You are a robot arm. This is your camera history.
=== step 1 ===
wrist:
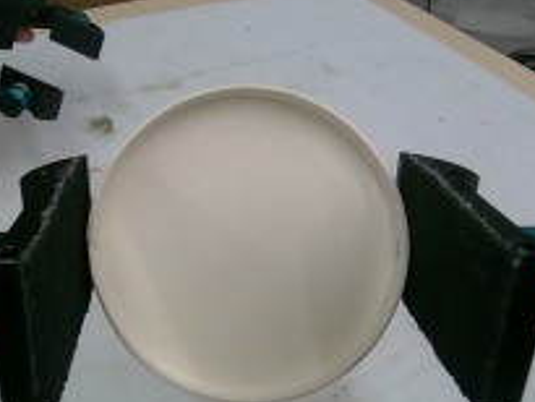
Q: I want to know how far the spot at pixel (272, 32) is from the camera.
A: Around 56.3 cm
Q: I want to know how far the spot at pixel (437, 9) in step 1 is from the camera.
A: Around 241.3 cm
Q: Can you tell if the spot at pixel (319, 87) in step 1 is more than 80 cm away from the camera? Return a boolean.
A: False
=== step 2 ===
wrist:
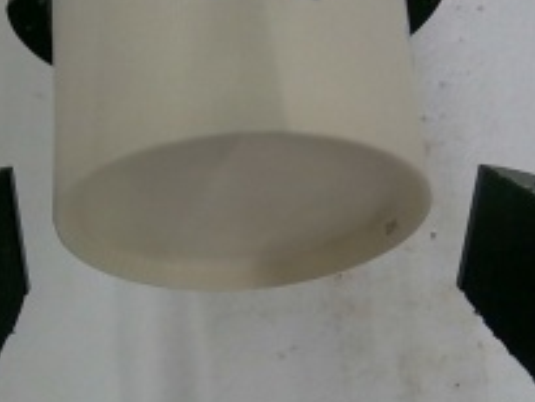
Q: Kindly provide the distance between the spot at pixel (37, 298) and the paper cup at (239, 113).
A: Around 14.6 cm
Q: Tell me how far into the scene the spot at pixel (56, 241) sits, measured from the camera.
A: Around 19.0 cm
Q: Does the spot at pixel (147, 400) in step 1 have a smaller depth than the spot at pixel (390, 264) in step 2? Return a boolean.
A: False
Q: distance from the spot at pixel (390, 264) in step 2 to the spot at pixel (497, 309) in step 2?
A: Around 11.0 cm
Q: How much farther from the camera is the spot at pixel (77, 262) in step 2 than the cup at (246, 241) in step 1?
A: 9.3 cm
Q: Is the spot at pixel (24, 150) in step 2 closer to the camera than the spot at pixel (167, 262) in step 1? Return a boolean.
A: False
